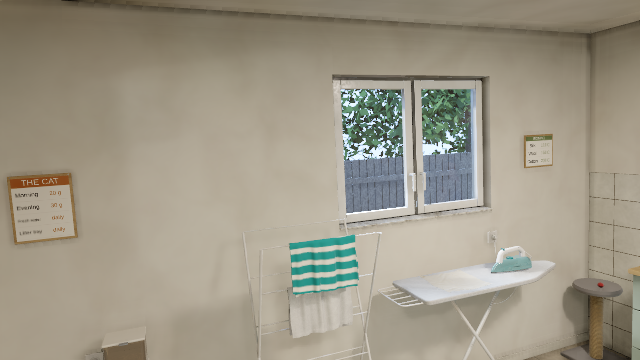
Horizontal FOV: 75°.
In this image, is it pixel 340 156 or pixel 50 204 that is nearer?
pixel 50 204

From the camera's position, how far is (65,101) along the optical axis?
80.02 inches

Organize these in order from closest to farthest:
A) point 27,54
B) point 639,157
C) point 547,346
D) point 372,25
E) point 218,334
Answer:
point 27,54 < point 218,334 < point 372,25 < point 639,157 < point 547,346

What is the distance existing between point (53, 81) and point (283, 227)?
134.4 centimetres

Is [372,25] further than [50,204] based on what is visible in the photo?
Yes

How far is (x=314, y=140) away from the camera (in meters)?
2.506

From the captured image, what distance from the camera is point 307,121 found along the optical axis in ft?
8.145

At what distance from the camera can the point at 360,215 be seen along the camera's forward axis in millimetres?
2709

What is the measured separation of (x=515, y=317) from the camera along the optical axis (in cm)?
318.5

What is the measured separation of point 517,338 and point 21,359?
3.206m

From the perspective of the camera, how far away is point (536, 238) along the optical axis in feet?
10.525

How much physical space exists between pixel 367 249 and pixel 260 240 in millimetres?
705

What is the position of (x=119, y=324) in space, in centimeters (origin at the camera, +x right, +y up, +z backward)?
(-104.7, -75.5, -218.7)

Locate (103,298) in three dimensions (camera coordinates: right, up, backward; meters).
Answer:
(-1.112, -0.609, -2.151)

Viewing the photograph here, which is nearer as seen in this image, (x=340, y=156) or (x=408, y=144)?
(x=340, y=156)

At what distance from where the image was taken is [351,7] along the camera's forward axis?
7.633 feet

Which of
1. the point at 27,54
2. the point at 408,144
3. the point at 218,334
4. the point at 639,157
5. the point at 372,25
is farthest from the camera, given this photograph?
the point at 639,157

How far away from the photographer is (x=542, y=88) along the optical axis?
3.127 metres

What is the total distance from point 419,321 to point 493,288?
676mm

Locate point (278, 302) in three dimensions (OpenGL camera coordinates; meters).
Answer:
(-0.247, -0.729, -2.494)

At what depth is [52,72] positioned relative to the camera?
78.95 inches

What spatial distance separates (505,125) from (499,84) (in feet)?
0.971

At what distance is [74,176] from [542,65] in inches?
124.48
